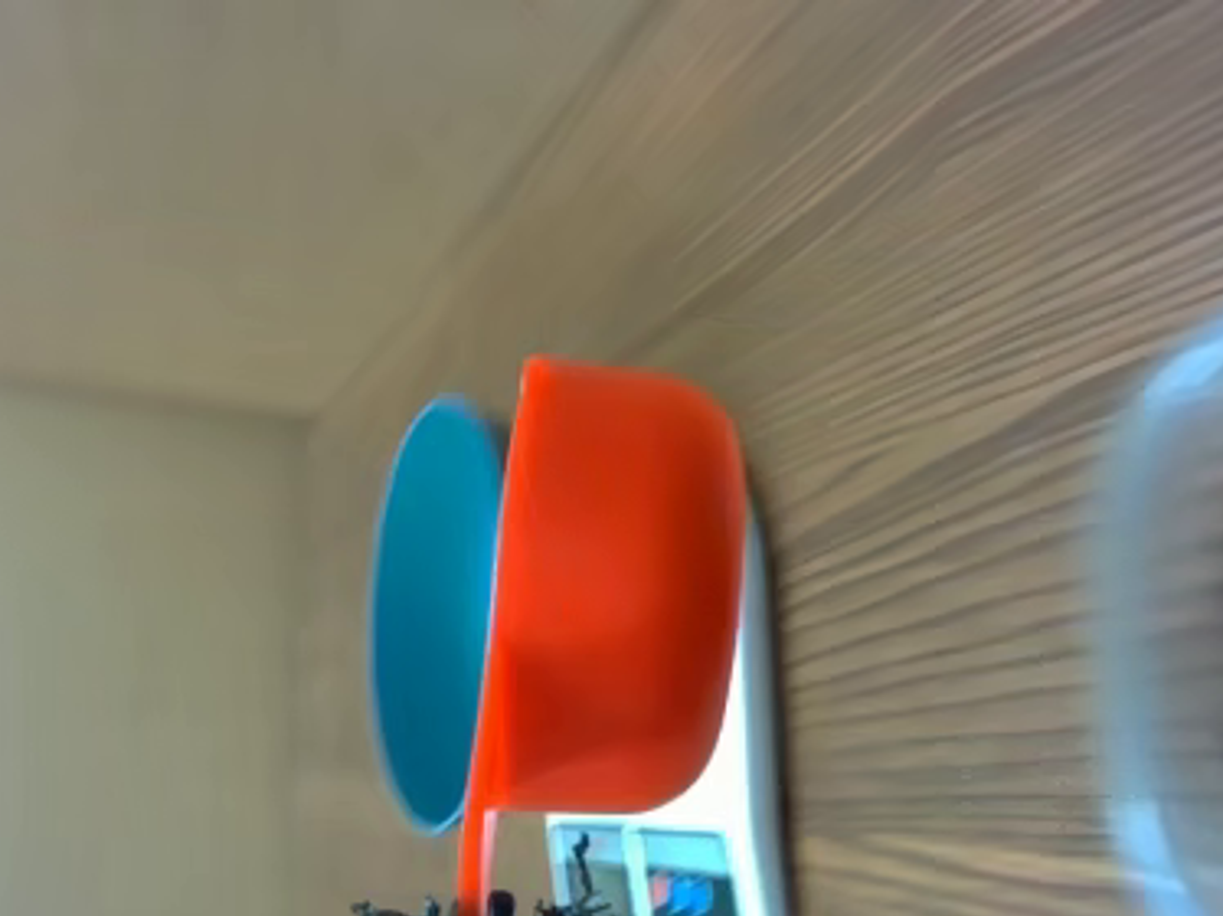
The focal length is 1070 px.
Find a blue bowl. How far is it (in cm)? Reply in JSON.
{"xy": [439, 518], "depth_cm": 47.8}
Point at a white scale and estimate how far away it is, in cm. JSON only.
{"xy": [688, 862], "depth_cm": 38.3}
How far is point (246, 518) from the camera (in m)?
1.143
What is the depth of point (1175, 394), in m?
0.167
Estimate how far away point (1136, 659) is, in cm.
17.2
